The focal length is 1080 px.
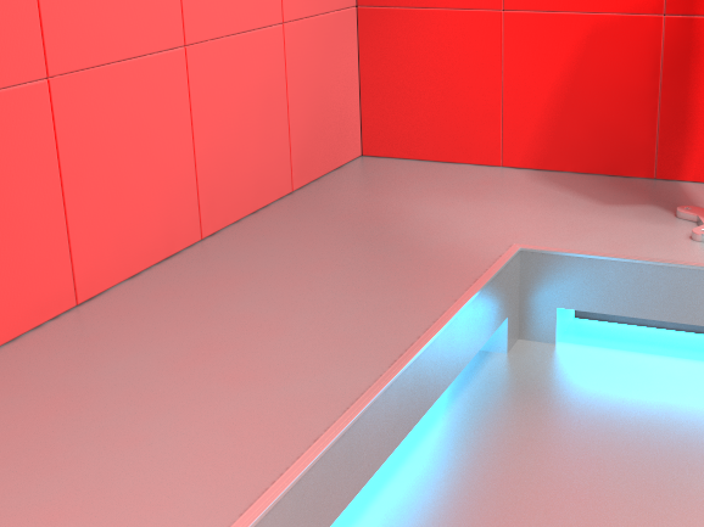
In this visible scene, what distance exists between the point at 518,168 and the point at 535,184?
8.1 inches

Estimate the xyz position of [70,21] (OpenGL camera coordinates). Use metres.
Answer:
(-0.58, 0.51, -2.31)

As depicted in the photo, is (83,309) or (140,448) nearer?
(140,448)

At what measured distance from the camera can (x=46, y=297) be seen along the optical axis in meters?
2.34

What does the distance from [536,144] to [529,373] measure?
1070 millimetres

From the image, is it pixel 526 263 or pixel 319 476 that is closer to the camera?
pixel 319 476

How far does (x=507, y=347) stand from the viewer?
2694 mm

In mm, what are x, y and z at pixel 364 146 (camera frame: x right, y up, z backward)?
(45, 398, -3689)

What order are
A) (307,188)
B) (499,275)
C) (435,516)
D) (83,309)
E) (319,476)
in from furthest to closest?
(307,188) > (499,275) > (83,309) > (435,516) > (319,476)

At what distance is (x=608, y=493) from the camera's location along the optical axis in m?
2.05

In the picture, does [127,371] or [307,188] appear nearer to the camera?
[127,371]

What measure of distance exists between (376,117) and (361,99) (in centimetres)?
8

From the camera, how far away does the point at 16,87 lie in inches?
86.3

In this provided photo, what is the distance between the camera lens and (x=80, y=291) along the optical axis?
7.99ft

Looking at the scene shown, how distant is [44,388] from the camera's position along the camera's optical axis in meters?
2.03

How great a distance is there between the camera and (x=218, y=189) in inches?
114

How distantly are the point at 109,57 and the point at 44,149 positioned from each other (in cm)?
28

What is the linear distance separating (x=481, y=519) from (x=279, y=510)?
0.51 metres

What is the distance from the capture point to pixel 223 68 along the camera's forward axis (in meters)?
2.86

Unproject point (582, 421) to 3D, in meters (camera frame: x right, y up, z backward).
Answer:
(0.51, -0.35, -2.34)

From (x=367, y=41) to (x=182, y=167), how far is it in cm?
107

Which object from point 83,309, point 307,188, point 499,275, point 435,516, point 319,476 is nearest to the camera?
point 319,476

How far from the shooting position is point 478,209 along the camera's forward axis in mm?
3039
